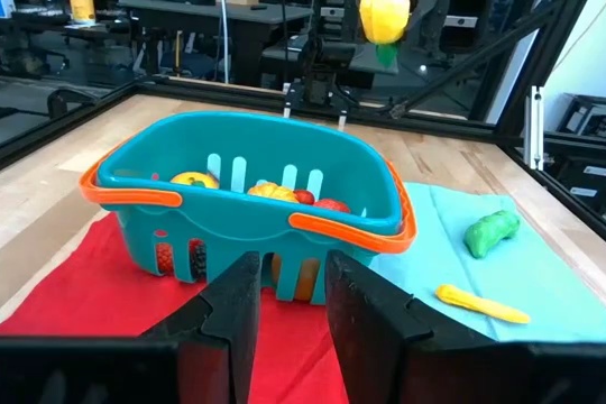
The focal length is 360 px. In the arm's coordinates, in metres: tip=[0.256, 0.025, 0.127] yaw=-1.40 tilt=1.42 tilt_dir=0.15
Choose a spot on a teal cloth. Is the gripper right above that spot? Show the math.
Teal cloth: at (521, 276)
Going straight down, the gripper lands: below the image
Gap right in the image: about 0.256 m
Gap up in the image: about 0.186 m
Image right, in the arm's axes = (cos(yaw), sin(yaw)) = (cos(-1.40), sin(-1.40)) = (0.170, -0.985)
Image up, in the arm's axes = (-sin(yaw), cos(yaw)) = (0.985, 0.170)
Move = gap right * image right + gap up * image up = 0.256 * (0.170, -0.985) + 0.186 * (0.985, 0.170) = (0.227, -0.221) m
New position = tip + move = (0.256, 0.025) + (0.227, -0.221) = (0.483, -0.196) m
Distance to move = sqrt(0.227^2 + (-0.221)^2) = 0.317 m
Lined up (within 0.02 m)? 0.317 >= 0.02, so no
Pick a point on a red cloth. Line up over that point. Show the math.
Red cloth: at (97, 297)
Going straight down, the gripper lands: below the image
Gap right in the image: about -0.121 m
Gap up in the image: about 0.119 m
Image right, in the arm's axes = (cos(yaw), sin(yaw)) = (cos(-1.40), sin(-1.40)) = (0.170, -0.985)
Image up, in the arm's axes = (-sin(yaw), cos(yaw)) = (0.985, 0.170)
Move = gap right * image right + gap up * image up = -0.121 * (0.170, -0.985) + 0.119 * (0.985, 0.170) = (0.097, 0.139) m
New position = tip + move = (0.256, 0.025) + (0.097, 0.139) = (0.353, 0.164) m
Distance to move = sqrt(0.097^2 + 0.139^2) = 0.169 m
Already lined up (within 0.02 m)? 0.169 >= 0.02, so no
